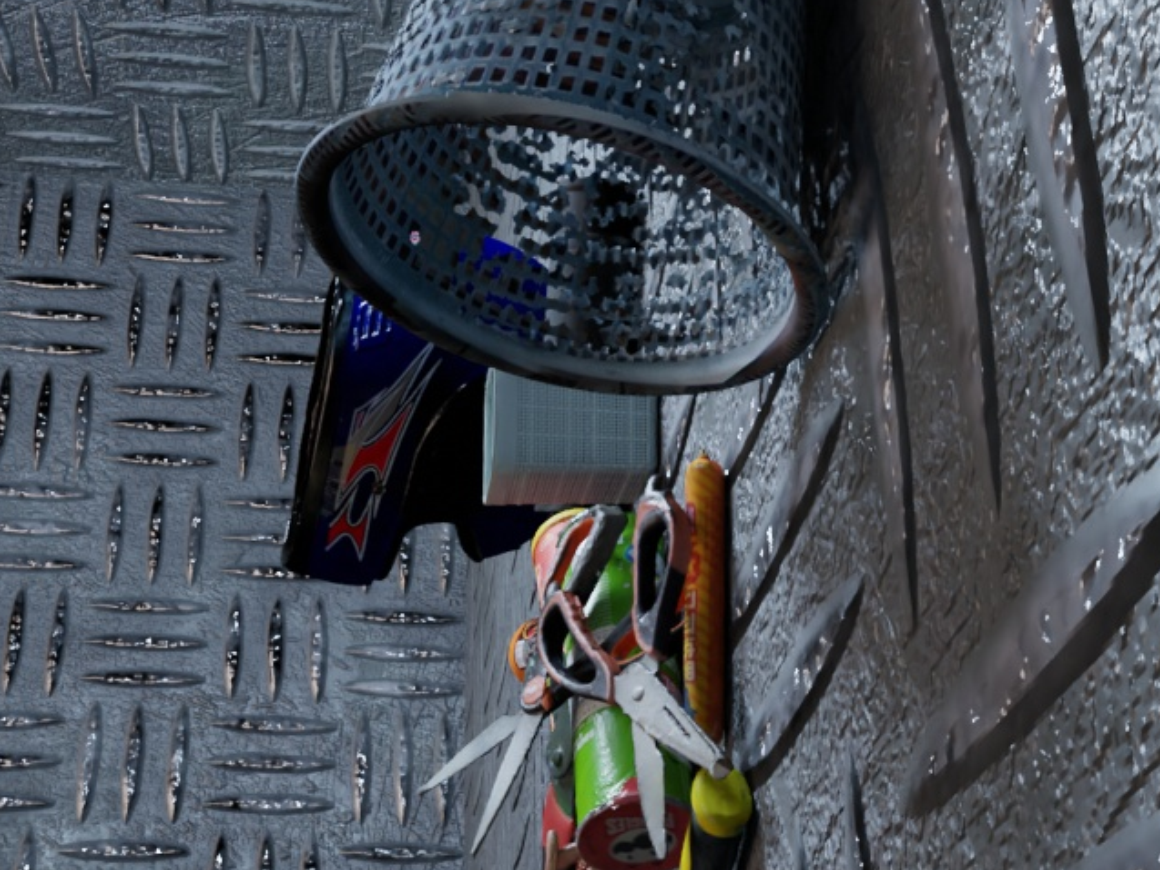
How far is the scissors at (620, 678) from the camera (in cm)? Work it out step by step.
Opposite edges: (659, 493), (644, 859)
Real size across the line of sight: about 19.1 cm
Size in the image = sqrt((659 - 644)^2 + (859 - 493)^2) = 366 px
Focal length: about 1670 px
Depth = focal length * real size / size in the image = 1670 * 19.1 / 366 = 87.2 cm
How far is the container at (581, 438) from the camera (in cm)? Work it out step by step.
Opposite edges: (482, 439), (658, 438)
Real size across the line of sight: about 11.9 cm
Size in the image = sqrt((658 - 482)^2 + (439 - 438)^2) = 176 px
Depth = focal length * real size / size in the image = 1670 * 11.9 / 176 = 112.9 cm
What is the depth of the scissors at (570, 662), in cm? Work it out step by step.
Opposite edges: (621, 514), (474, 848)
Real size across the line of sight: about 20.9 cm
Size in the image = sqrt((621 - 474)^2 + (848 - 514)^2) = 365 px
Depth = focal length * real size / size in the image = 1670 * 20.9 / 365 = 95.6 cm
